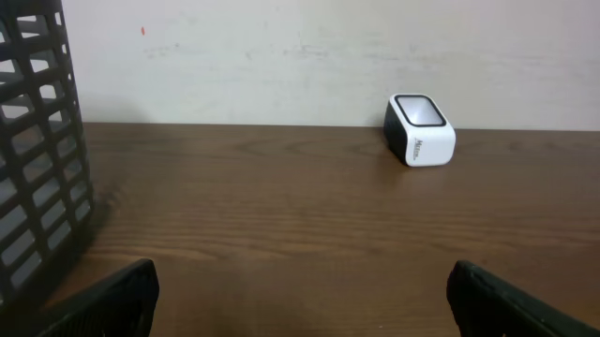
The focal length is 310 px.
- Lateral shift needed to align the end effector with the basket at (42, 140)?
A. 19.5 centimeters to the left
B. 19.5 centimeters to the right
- A. 19.5 centimeters to the left
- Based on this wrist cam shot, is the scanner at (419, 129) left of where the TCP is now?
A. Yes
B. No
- B. No
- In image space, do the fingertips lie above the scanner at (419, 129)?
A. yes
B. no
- B. no
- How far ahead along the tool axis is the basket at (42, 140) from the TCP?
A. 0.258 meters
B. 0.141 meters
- B. 0.141 meters
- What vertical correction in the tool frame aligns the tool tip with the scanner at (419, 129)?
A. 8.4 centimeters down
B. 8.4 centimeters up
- A. 8.4 centimeters down
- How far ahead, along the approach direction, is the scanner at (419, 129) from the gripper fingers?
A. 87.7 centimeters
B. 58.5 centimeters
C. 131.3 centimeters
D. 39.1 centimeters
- D. 39.1 centimeters
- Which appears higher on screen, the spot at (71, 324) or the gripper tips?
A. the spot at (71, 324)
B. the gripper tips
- B. the gripper tips
